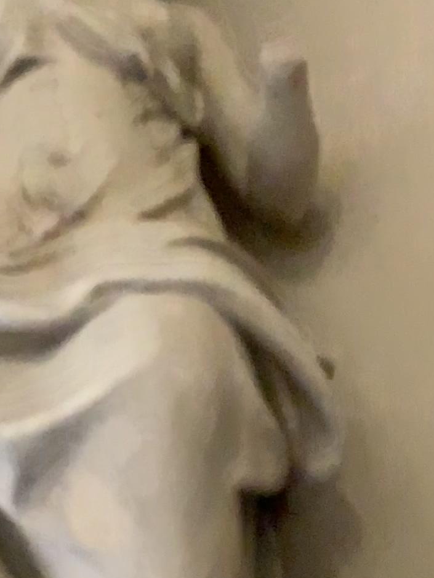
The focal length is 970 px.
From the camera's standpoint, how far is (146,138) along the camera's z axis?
2310mm

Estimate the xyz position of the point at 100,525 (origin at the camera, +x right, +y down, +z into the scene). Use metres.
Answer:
(-0.16, 0.33, 1.35)

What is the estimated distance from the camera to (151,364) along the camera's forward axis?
1343mm

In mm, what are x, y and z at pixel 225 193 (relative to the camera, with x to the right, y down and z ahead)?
(22, -267, 2759)

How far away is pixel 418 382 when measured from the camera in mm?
2495

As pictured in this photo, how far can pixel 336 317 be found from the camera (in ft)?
8.74

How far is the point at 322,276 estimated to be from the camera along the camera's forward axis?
2.73 metres

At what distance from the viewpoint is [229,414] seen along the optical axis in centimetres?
144

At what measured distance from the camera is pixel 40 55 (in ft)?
7.70

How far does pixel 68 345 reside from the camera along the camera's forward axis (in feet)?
4.89

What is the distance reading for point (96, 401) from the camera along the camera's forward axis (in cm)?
131

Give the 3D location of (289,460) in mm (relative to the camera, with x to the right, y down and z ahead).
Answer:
(122, 289, 1640)
